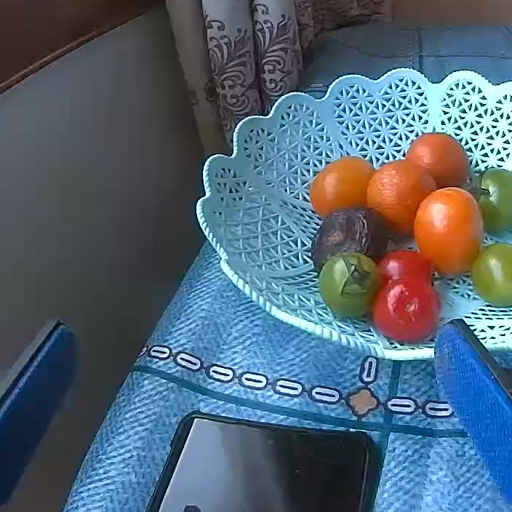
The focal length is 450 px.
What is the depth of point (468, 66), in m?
0.392
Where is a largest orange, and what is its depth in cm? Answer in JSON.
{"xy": [448, 220], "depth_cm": 18.6}
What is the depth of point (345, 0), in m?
0.621
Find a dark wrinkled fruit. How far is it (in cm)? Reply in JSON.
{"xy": [356, 227], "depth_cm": 21.0}
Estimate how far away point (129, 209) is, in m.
0.351
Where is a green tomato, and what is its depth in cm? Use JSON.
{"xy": [501, 273], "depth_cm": 17.0}
